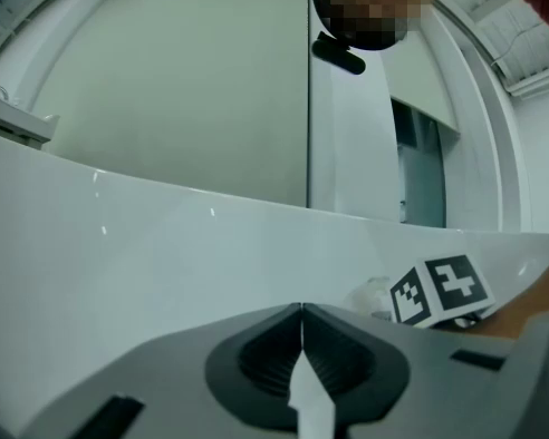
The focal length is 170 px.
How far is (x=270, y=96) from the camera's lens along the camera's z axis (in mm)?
482

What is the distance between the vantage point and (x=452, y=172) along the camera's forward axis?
666 mm

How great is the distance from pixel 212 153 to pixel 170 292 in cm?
37.0

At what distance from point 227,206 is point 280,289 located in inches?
6.31

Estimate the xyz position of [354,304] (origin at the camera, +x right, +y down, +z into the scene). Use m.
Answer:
(0.144, 0.162, 0.269)

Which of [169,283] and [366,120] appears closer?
[169,283]

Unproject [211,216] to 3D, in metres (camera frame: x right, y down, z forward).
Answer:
(-0.100, -0.004, 0.266)

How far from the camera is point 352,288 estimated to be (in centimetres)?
27.9

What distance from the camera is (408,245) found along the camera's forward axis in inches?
11.43

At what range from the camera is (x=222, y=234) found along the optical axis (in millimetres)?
265

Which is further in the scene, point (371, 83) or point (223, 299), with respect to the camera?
point (371, 83)

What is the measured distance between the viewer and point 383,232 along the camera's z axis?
0.954ft

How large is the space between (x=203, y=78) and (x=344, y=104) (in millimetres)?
460

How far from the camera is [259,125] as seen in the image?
476 mm

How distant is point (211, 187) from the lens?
46.0 centimetres

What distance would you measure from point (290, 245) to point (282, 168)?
10.94 inches

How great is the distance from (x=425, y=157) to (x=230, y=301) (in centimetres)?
136.4

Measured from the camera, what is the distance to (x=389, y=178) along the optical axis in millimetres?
364

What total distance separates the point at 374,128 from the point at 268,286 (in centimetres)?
45.7

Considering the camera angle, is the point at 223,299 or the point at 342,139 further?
the point at 342,139

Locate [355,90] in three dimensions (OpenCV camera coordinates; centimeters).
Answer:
(20.8, -36.2, 36.2)
